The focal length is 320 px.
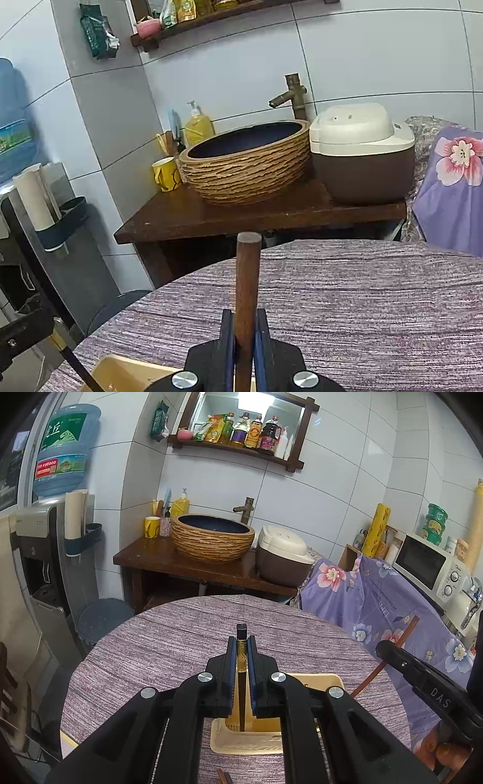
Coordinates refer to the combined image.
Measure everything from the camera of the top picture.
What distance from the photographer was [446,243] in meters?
0.557

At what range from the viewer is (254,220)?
2.394 feet

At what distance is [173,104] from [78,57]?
43.7 centimetres

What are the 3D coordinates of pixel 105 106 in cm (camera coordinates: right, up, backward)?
(-42.8, 29.8, -90.8)

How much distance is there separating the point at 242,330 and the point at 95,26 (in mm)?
1029

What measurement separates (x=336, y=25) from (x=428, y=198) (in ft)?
2.141

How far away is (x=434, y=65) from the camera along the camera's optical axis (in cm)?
85.4

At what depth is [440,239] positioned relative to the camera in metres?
0.569

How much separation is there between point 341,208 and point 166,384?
25.28 inches

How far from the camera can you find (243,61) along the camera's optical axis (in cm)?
103.0

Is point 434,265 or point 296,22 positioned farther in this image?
point 296,22

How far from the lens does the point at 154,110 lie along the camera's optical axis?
3.833 feet

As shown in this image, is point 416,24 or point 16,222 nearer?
point 16,222

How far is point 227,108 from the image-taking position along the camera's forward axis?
1.116m

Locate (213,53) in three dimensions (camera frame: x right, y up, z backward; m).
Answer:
(-0.098, 0.513, -1.044)

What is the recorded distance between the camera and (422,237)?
61.8 centimetres

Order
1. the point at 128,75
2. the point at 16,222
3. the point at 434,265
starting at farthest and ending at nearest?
the point at 128,75, the point at 16,222, the point at 434,265

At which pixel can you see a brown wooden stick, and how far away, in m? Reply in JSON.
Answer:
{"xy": [245, 298], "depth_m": 0.097}
